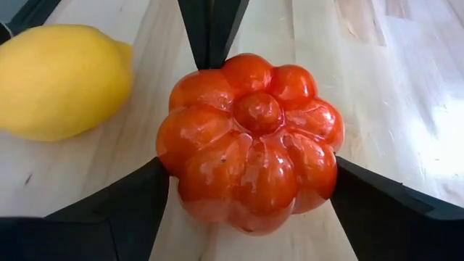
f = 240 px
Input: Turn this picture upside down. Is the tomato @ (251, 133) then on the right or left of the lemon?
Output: left
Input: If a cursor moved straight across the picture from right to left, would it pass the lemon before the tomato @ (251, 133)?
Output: no
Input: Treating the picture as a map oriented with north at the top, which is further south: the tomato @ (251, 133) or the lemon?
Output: the tomato
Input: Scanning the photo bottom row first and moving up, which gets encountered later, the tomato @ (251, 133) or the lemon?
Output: the lemon
